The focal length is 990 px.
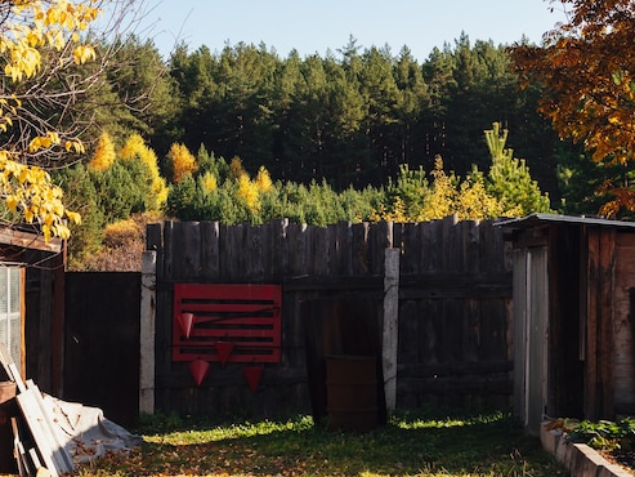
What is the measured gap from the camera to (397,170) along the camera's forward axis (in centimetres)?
6317

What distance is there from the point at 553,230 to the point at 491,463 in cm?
265

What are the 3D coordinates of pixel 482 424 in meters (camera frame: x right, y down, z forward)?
(2.12, 2.40, 12.77)

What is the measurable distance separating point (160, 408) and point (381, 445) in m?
3.49

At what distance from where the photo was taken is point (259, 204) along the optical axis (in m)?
40.6

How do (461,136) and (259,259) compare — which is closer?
(259,259)

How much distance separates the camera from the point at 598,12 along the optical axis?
1142 centimetres

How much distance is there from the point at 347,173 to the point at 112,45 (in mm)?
50758

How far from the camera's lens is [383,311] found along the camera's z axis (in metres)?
13.4

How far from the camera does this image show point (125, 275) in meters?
13.4

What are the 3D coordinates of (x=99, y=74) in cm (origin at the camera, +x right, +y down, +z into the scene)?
(-176, -133, 809)

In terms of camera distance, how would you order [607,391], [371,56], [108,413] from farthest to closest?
[371,56]
[108,413]
[607,391]

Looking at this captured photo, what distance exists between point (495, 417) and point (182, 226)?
4919 millimetres

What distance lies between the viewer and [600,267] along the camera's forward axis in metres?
10.8

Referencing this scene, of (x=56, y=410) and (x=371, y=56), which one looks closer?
(x=56, y=410)

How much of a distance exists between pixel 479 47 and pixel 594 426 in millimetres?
68081

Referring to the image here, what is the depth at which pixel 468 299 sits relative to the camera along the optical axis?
13509 mm

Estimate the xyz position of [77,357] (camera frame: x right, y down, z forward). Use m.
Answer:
(-3.22, 1.60, 13.48)

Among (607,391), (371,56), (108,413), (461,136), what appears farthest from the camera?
(371,56)

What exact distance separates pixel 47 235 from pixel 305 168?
5312 centimetres

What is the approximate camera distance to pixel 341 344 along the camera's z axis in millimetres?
12487

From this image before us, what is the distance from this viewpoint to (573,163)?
30105 millimetres

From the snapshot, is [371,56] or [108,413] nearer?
[108,413]
